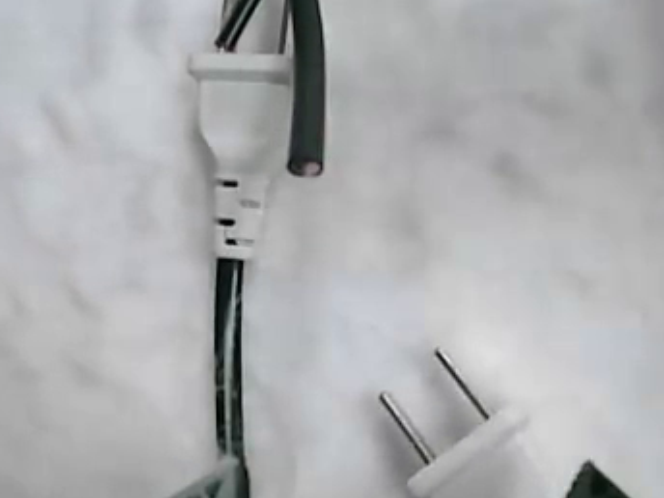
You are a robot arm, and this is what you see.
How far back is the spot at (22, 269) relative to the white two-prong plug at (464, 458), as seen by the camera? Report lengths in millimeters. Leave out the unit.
32
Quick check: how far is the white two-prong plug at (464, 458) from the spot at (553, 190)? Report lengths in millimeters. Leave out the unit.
49
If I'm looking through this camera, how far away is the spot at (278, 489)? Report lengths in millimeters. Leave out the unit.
157
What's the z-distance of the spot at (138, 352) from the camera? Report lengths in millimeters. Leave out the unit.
170
